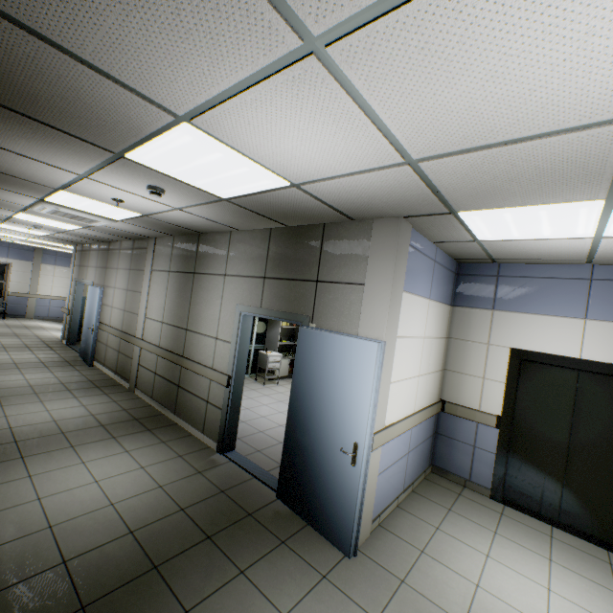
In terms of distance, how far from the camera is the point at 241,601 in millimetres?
2332

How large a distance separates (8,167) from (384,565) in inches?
212

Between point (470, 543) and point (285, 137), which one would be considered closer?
point (285, 137)

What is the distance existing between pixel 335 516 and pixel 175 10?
12.2ft

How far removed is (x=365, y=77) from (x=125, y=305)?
7449 mm

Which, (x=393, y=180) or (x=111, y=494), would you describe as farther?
(x=111, y=494)

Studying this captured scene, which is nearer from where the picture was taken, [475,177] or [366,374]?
[475,177]

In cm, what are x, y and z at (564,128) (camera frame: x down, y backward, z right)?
(-85, -146, 123)

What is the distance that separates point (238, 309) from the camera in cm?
445

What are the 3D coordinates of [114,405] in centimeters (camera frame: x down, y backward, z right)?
(183, -566, -354)

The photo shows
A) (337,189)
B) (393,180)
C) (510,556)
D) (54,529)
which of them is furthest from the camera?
(510,556)

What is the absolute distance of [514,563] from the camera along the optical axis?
3.11m

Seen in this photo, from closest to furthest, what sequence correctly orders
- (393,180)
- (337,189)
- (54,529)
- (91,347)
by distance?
(393,180)
(337,189)
(54,529)
(91,347)

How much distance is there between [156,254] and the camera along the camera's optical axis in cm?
639

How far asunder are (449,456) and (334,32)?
5236mm

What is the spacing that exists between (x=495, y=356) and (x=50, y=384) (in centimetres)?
821

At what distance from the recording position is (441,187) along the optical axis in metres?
2.24

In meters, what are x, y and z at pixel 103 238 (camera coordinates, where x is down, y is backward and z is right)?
(-1.70, -7.60, -5.02)

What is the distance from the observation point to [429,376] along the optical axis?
430cm

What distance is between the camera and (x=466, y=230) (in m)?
3.18

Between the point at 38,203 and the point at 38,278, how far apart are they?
42.5 feet

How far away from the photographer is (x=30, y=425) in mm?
4516

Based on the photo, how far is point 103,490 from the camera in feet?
11.0
